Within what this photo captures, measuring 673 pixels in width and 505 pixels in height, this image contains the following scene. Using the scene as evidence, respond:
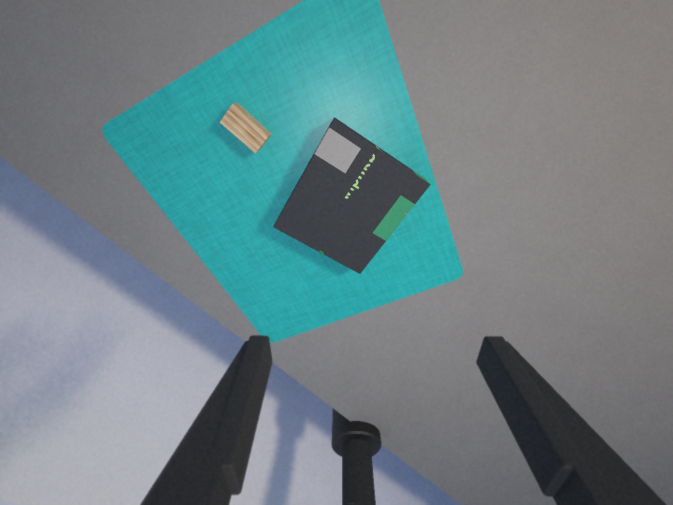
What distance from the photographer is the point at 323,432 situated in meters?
0.833

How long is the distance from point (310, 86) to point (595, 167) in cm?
30.2

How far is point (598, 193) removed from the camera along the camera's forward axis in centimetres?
32.2

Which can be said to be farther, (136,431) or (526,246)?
(136,431)

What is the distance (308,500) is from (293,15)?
86.9 cm

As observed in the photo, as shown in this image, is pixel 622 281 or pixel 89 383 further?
pixel 89 383

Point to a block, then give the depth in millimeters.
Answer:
(245, 127), 282 millimeters

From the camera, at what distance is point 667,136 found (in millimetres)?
293

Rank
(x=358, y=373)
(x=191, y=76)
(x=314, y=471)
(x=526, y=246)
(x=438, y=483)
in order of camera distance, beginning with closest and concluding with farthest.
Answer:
1. (x=191, y=76)
2. (x=526, y=246)
3. (x=358, y=373)
4. (x=438, y=483)
5. (x=314, y=471)

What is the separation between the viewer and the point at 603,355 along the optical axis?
1.446ft

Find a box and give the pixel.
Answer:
(350,198)

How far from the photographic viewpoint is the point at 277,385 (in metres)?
0.794

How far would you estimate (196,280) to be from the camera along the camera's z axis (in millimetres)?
386

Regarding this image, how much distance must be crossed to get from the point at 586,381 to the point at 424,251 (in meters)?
0.368

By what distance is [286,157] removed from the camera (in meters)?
0.309

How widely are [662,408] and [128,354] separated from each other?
3.052 feet

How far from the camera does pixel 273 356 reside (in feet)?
1.487

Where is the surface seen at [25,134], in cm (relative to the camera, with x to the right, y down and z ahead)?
(-31.6, -12.0, 30.2)

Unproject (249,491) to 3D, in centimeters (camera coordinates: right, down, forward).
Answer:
(-17.0, 46.4, 57.9)
